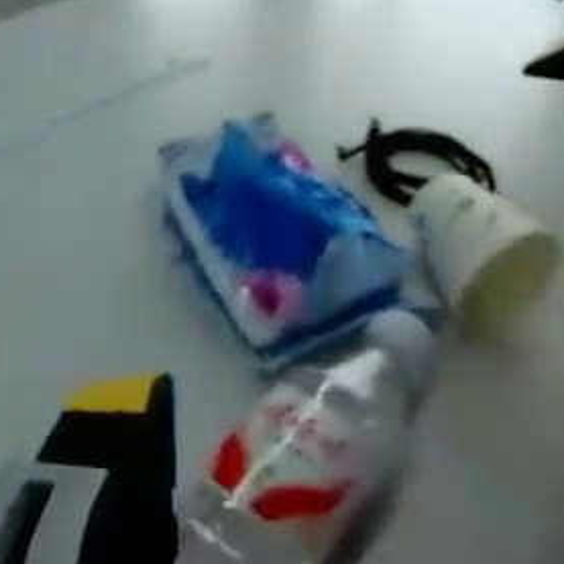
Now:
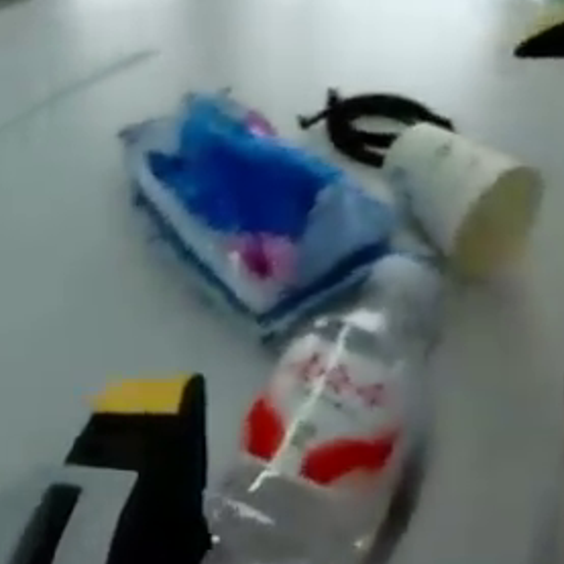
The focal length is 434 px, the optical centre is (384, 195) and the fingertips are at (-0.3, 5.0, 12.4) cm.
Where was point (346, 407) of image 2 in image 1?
[307, 457]
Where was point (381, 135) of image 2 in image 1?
[413, 177]
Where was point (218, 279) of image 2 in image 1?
[227, 311]
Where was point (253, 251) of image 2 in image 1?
[264, 287]
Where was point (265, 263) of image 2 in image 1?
[274, 300]
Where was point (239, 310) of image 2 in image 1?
[242, 342]
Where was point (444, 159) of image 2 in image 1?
[465, 213]
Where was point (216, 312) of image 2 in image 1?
[223, 341]
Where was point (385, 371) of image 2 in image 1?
[353, 428]
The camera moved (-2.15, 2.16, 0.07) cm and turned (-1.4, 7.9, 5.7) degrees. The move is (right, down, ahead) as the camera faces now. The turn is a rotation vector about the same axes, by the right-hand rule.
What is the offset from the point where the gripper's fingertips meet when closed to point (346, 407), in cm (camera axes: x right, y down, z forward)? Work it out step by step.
Same point in image 1: (307, 457)
Lens distortion: large, but it has little effect on this depth
With the camera's turn undone = (307, 457) rotated by (1.4, -7.9, -5.7) degrees = (272, 460)
Shift in x = 272 − 346 = -74 px
Pixels from centre = 272 − 384 = -112 px
Depth = (focal length × move right − pixels from centre × move ahead) ÷ shift = (434 × (-2.15) − (-112) × 0.07) ÷ (-74) = (-933.1 − (-7.84)) ÷ (-74) = -925.26 ÷ (-74) = 12.5 cm
Right of the camera ≈ -1.2 cm
Down from the camera ≈ 6.7 cm
Offset = (right, down, depth) − fingertips = (-1.2, 6.7, 12.5) − (-0.3, 5.0, 12.4) = (-0.9, 1.7, 0.1) cm
Would the fingertips close on that exact spot? maybe
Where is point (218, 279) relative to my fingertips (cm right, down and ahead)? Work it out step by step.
Same point in image 1: (227, 311)
Lens distortion: large, but it has little effect on this depth
With the camera's turn undone = (227, 311) rotated by (1.4, -7.9, -5.7) degrees = (170, 325)
Shift in x = 170 − 218 = -48 px
Pixels from centre = 170 − 384 = -214 px
Depth = (focal length × move right − pixels from centre × move ahead) ÷ shift = (434 × (-2.15) − (-214) × 0.07) ÷ (-48) = (-933.1 − (-14.98)) ÷ (-48) = -918.12 ÷ (-48) = 19.1 cm
Right of the camera ≈ -7.8 cm
Down from the camera ≈ 4.0 cm
Offset = (right, down, depth) − fingertips = (-7.8, 4.0, 19.1) − (-0.3, 5.0, 12.4) = (-7.5, -1.0, 6.7) cm
Would the fingertips close on that exact spot? no
